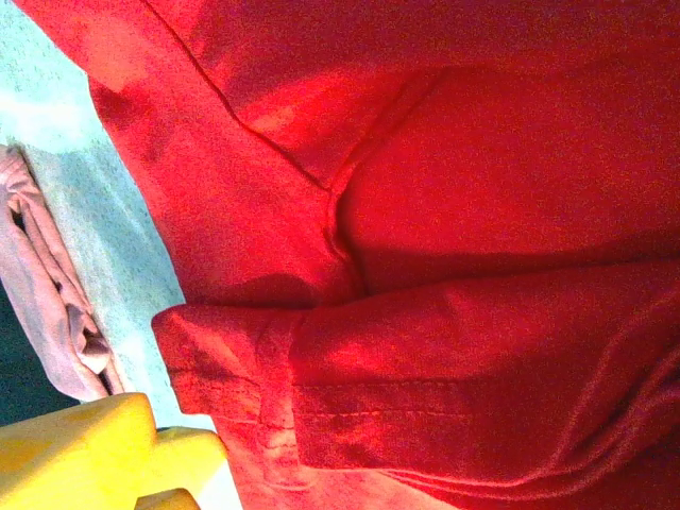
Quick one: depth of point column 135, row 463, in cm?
Roughly 8.8 cm
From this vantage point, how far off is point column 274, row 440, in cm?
Roughly 13.7 cm
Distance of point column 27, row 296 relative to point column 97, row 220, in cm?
Roughly 21.1 cm
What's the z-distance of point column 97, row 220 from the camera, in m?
Roughly 0.275 m
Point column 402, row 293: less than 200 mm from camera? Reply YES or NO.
YES
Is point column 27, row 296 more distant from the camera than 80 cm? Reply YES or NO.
NO
